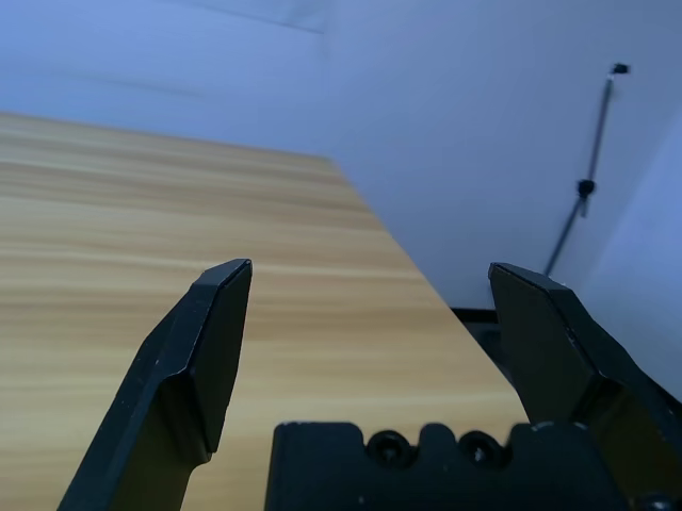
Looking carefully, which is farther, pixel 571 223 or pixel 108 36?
pixel 571 223

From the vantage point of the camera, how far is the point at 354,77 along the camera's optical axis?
105.2 centimetres

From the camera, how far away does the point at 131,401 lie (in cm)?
7.3

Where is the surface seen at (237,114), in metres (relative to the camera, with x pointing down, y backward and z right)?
(-0.341, -1.025, -0.236)

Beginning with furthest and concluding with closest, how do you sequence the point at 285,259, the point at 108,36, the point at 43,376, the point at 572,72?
the point at 572,72, the point at 108,36, the point at 285,259, the point at 43,376

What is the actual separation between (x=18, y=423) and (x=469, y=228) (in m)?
1.293

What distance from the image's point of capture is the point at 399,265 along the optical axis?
1.876 ft

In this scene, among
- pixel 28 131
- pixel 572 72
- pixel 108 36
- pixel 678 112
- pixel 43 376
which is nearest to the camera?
pixel 43 376

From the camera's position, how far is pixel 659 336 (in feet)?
4.496

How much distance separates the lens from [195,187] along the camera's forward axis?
690 millimetres

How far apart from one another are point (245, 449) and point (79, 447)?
0.099 m

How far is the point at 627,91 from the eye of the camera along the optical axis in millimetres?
1256

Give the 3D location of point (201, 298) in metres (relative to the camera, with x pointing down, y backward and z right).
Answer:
(0.010, -0.098, -0.031)

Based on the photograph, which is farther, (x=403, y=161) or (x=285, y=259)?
(x=403, y=161)

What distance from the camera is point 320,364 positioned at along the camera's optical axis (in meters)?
0.362

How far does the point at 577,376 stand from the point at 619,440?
1.3 centimetres

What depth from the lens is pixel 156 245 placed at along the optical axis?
501 mm

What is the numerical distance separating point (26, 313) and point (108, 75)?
0.751m

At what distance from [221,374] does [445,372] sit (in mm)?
321

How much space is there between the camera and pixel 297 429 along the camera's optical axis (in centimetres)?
6.2

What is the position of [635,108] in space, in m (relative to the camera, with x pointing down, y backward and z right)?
(-0.454, -1.294, 0.937)

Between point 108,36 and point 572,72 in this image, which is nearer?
point 108,36

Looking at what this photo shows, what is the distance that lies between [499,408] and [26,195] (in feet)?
2.050
